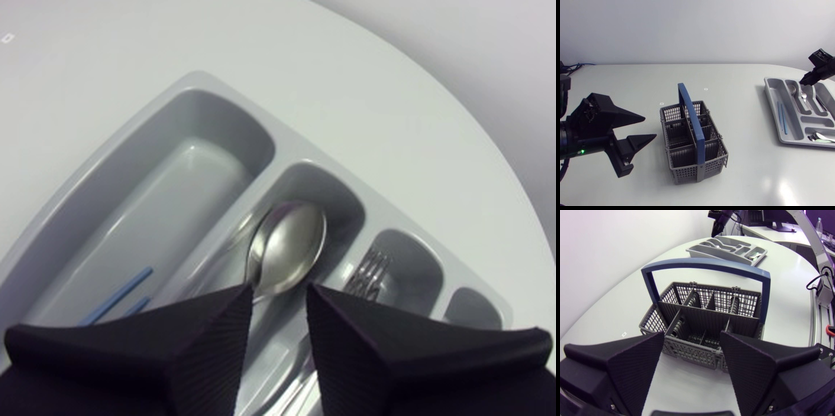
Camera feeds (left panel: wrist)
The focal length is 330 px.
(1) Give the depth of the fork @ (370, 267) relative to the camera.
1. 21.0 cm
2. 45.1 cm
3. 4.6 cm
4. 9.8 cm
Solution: 1
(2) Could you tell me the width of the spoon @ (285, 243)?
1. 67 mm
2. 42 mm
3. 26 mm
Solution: 2
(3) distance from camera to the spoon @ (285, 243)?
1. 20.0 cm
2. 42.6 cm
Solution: 1
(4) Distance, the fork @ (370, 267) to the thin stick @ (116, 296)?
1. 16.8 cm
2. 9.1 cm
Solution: 1
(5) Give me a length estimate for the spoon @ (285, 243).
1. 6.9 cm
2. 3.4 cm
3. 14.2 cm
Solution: 1
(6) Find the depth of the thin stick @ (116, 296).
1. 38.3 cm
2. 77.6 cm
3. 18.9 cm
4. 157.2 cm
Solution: 3
